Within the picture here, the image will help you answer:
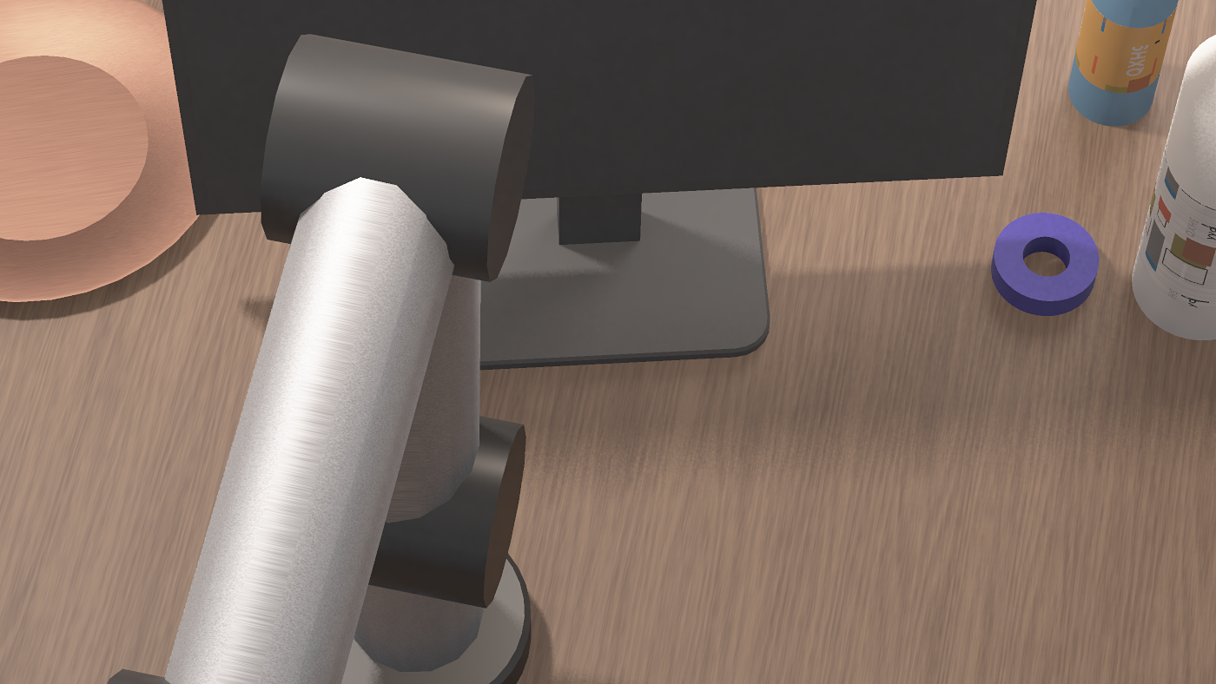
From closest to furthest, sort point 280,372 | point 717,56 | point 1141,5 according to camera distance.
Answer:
point 280,372
point 717,56
point 1141,5

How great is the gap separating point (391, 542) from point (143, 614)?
0.28 meters

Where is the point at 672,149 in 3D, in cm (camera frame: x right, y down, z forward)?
(4.2, -12.4, 226.5)

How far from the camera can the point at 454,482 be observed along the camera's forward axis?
200.5cm

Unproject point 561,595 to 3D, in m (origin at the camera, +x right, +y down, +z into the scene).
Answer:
(-0.030, 0.162, 2.245)

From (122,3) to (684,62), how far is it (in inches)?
19.06

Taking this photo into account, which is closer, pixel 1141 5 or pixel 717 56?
pixel 717 56

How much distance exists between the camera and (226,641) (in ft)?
5.50

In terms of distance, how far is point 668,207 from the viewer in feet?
7.84

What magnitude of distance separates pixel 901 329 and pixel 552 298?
234 millimetres

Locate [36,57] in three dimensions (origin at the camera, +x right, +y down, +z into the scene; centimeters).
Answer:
(-40.0, -19.9, 245.4)

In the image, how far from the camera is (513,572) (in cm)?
221.4

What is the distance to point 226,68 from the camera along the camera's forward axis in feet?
7.08

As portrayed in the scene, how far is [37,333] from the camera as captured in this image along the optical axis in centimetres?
234.2

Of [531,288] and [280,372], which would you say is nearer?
[280,372]

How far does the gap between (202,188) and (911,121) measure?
0.46 m

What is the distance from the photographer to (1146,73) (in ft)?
7.85

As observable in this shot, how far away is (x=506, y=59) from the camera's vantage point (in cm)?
216.8

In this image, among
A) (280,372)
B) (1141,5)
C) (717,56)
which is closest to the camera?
(280,372)

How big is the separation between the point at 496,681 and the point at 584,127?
14.06 inches

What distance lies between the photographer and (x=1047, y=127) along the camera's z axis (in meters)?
2.44

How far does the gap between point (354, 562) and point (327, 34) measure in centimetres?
51.6

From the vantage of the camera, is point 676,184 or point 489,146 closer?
point 489,146
